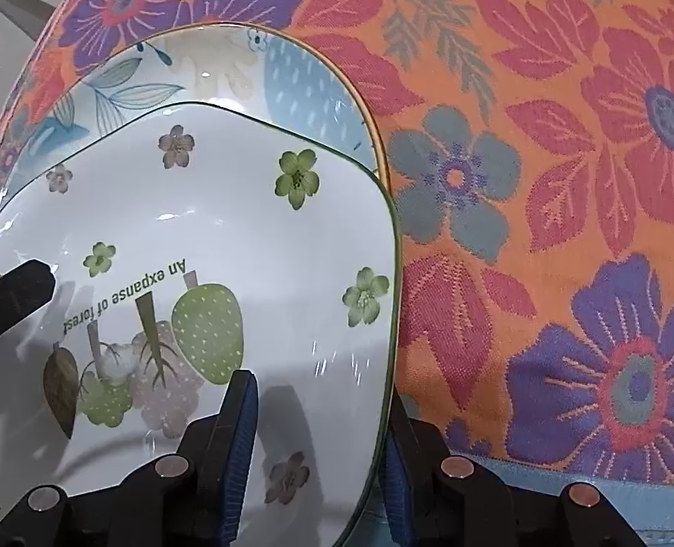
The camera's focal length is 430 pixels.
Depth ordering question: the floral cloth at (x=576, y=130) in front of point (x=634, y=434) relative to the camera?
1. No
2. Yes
1. No
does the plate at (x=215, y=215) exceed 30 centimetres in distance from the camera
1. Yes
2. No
2. No
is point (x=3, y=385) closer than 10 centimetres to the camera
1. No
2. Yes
1. No
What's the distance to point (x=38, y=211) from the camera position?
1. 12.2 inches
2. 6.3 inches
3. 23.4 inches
2. 6.3 inches
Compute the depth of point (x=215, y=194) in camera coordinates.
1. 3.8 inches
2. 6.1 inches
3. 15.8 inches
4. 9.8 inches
2. 6.1 inches
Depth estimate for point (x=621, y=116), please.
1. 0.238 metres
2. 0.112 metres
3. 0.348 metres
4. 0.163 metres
4. 0.163 metres
